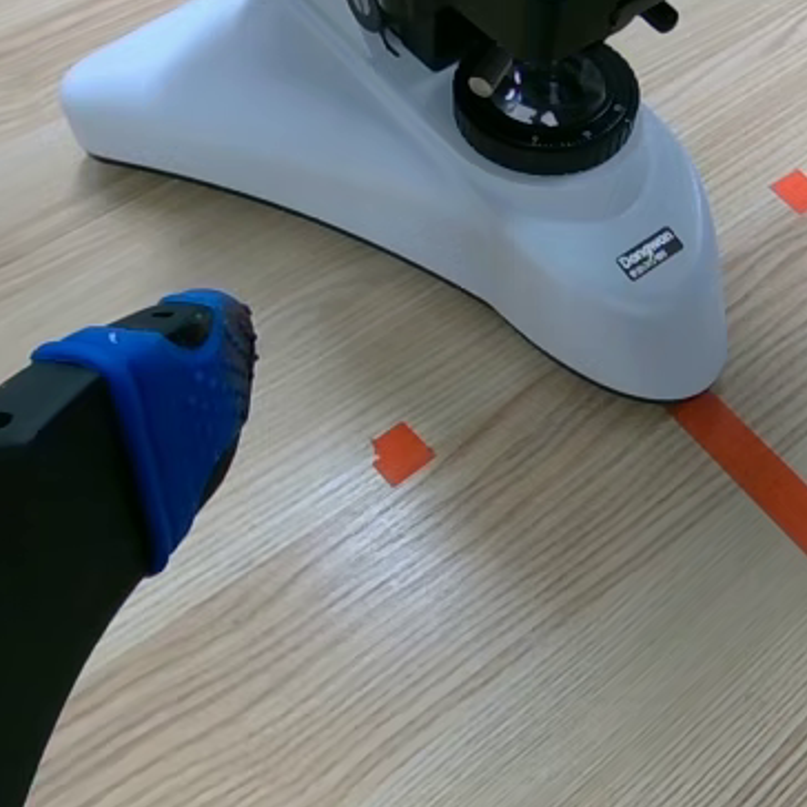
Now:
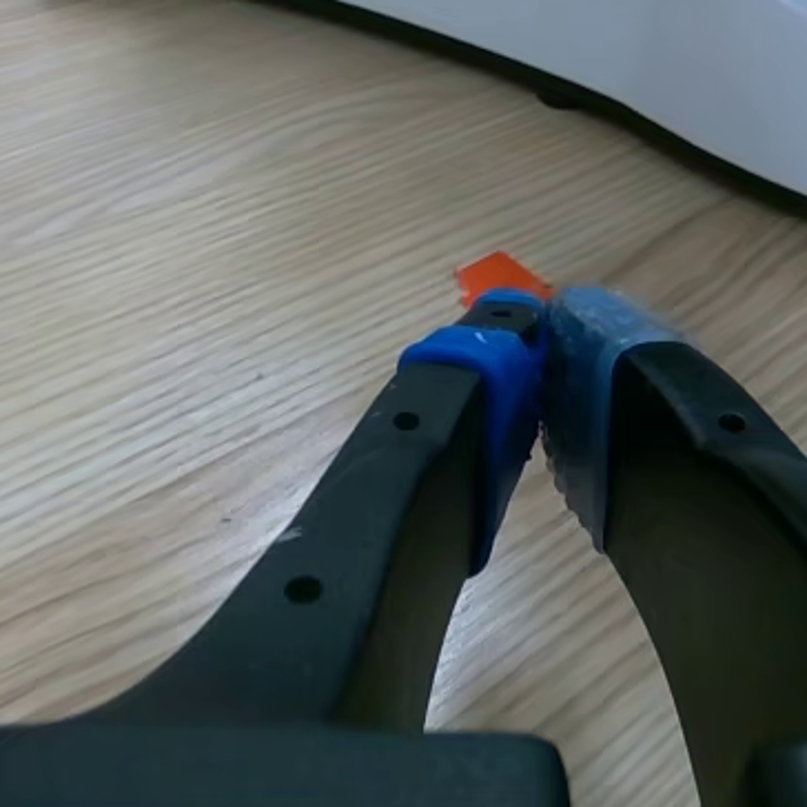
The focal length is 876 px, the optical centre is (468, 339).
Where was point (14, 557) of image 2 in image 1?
[130, 646]
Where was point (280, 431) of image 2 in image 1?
[265, 563]
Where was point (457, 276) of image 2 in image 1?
[374, 444]
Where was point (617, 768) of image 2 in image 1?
[429, 756]
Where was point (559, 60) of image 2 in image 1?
[445, 275]
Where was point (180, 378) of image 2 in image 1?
[209, 528]
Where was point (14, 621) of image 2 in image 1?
[134, 682]
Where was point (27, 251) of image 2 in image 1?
hidden
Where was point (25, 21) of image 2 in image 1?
[90, 226]
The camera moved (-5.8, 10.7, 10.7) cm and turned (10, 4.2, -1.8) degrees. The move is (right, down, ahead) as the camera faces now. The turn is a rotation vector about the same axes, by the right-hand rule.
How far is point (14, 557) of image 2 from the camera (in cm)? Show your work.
Match in image 1: (130, 646)
Lens distortion: small
With the camera's turn undone = (130, 646) rotated by (-10, -4.2, 1.8) degrees = (8, 832)
Shift in y = 832 - 557 = 275 px
Pixels from centre = 832 - 339 = 493 px
Depth = (focal length · move down - pixels from centre · move ahead) / shift = (876 · 10.7 - 493 · 10.7) / 275 = (9373.2 - 5275.1) / 275 = 4098.1 / 275 = 14.9 cm
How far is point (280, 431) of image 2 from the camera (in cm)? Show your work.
Match in image 1: (265, 563)
Lens distortion: small
With the camera's turn undone = (265, 563) rotated by (-10, -4.2, 1.8) degrees = (170, 734)
Shift in y = 734 - 431 = 303 px
Pixels from centre = 734 - 339 = 395 px
Depth = (focal length · move down - pixels from centre · move ahead) / shift = (876 · 10.7 - 395 · 10.7) / 303 = (9373.2 - 4226.5) / 303 = 5146.7 / 303 = 17.0 cm
